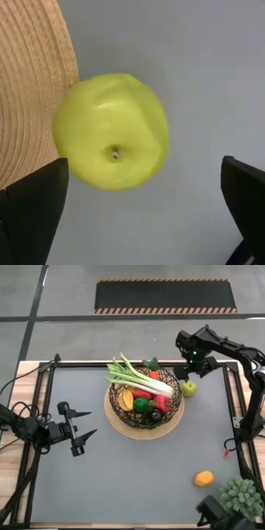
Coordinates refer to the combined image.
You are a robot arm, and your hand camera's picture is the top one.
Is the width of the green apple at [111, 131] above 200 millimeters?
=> nope
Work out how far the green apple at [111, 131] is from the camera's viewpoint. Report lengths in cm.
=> From where the picture was taken, the green apple at [111, 131] is about 13.4 centimeters away.
